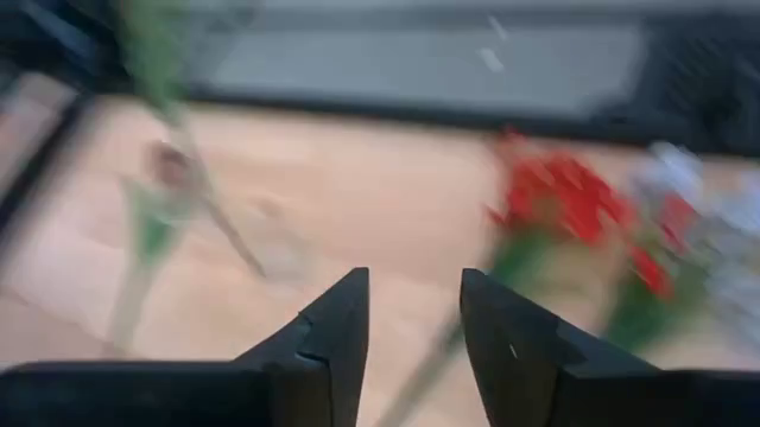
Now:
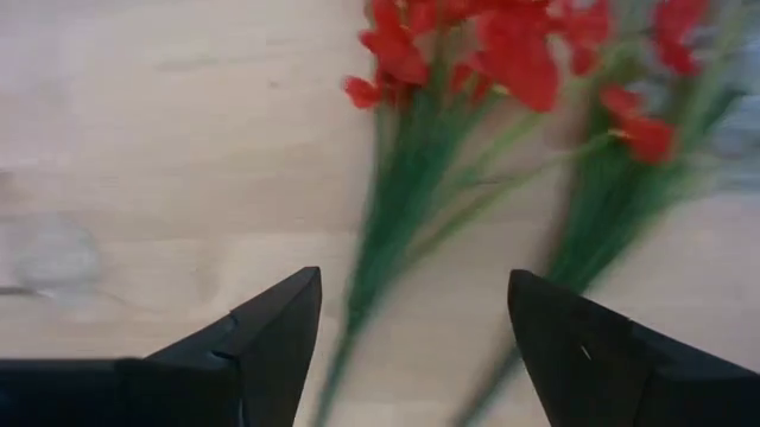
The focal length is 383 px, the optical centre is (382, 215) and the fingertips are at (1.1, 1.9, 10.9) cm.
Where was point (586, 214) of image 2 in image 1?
[613, 320]
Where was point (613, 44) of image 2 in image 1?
[641, 226]
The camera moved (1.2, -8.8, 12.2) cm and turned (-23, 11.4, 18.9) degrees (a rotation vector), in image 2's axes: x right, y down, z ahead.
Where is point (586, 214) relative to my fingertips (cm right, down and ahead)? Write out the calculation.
Match in image 1: (613, 320)
Lens distortion: small
Without the rotation = (613, 320) rotated by (23, -11.4, -18.9) degrees = (516, 101)
Disparity in y = 101 - 214 = -113 px
Pixels from centre = 101 - 215 = -114 px
Depth = (focal length × move down - pixels from centre × move ahead) / disparity = (383 × (-8.8) - (-114) × 12.2) / (-113) = (-3370.4 - (-1390.8)) / (-113) = -1979.6 / (-113) = 17.5 cm
Right of the camera = (x - centre x) × depth / focal length = (586 - 382) × 17.5 / 383 = 9.3 cm
Down from the camera = (y - centre y) × depth / focal length = (214 - 215) × 17.5 / 383 = 0.0 cm
Offset = (right, down, depth) - fingertips = (9.3, 0.0, 17.5) - (1.1, 1.9, 10.9) = (8.2, -1.9, 6.6) cm
Would the fingertips close on that exact spot? no
